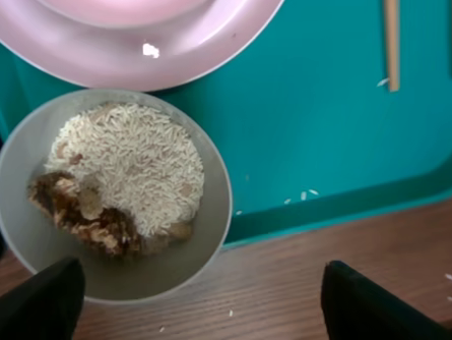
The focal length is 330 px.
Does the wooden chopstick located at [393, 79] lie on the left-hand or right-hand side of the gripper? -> Right.
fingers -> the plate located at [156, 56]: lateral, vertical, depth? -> Left by 25 millimeters / up by 42 millimeters / forward by 116 millimeters.
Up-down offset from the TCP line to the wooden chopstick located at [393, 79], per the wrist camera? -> Up by 26 millimeters.
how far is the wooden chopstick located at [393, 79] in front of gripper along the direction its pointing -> 135 millimeters.
